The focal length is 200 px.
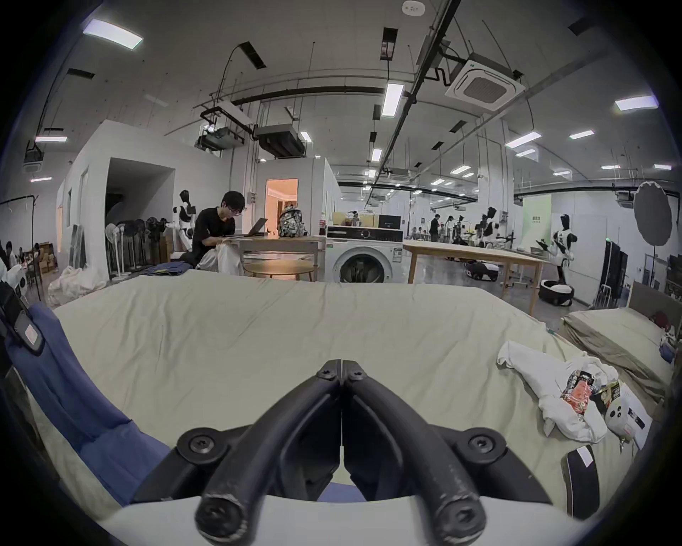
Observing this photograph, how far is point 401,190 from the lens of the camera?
7.589 meters

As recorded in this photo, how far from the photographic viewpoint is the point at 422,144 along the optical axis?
7.258m

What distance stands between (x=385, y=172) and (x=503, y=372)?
868.1 centimetres

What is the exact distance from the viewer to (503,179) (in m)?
4.763

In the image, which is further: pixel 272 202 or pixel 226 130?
pixel 272 202

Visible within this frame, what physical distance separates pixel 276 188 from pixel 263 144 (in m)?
1.927

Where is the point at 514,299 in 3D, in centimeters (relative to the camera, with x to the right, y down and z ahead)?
(284.4, 43.8, 250.1)

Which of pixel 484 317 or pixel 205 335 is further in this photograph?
pixel 484 317

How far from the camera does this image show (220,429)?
212 millimetres

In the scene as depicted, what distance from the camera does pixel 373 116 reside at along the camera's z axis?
6.143 metres

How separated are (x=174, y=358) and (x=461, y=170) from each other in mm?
8977

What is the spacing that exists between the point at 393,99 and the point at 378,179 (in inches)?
195.23

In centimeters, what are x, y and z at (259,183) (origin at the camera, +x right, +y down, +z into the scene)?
(-284.1, -311.1, 626.1)

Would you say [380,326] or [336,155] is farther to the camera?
[336,155]

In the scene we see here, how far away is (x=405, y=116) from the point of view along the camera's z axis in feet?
12.285

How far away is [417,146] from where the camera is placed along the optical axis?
24.109 feet

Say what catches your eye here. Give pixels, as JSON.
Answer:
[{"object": "crumpled white garment", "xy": [554, 391]}]

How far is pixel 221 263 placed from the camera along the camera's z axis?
1.591m
